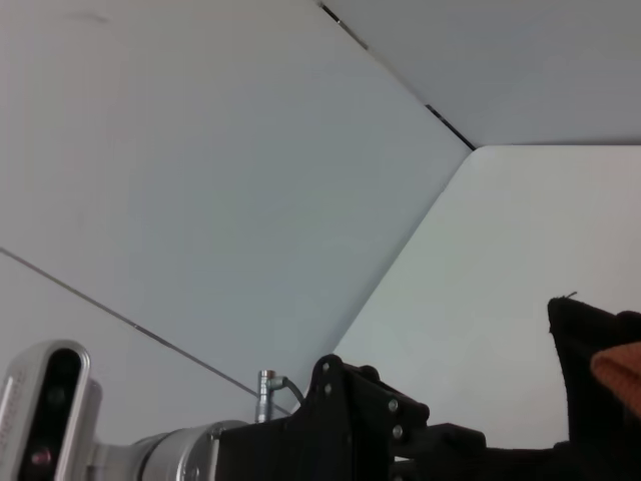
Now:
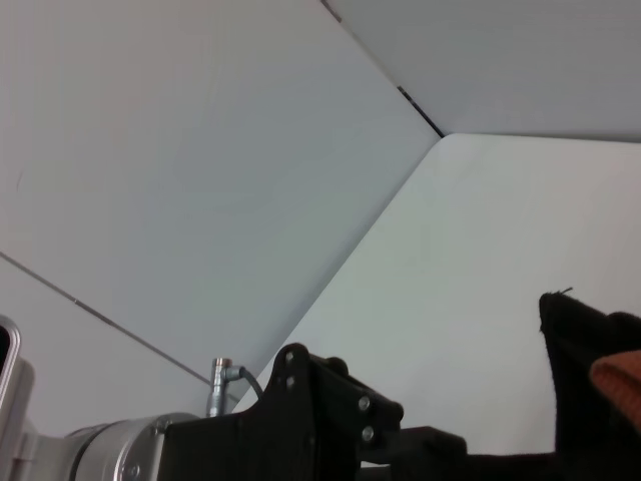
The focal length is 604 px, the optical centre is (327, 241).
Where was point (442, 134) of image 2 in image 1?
[473, 147]
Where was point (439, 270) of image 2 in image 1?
[474, 279]
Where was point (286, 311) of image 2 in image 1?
[331, 326]
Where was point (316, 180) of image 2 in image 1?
[353, 199]
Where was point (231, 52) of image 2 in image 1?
[266, 85]
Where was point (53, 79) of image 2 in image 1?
[106, 123]
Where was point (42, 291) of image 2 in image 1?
[105, 317]
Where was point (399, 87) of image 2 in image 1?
[427, 105]
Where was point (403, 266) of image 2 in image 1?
[440, 277]
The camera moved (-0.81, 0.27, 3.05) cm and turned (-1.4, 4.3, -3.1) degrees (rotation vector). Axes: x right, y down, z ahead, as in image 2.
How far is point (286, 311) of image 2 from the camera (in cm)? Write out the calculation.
In image 1: (331, 326)
Lens distortion: small
Without the rotation = (331, 326) rotated by (1.4, -4.3, 3.1) degrees = (281, 310)
Parallax in x = 281 - 286 = -5 px, too small to triangulate
Estimated depth: about 72.0 cm
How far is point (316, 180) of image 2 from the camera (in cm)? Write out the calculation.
In image 1: (353, 199)
Lens distortion: small
Without the rotation = (353, 199) rotated by (1.4, -4.3, 3.1) degrees = (310, 184)
Parallax in x = 310 - 316 = -6 px, too small to triangulate
Estimated depth: about 70.1 cm
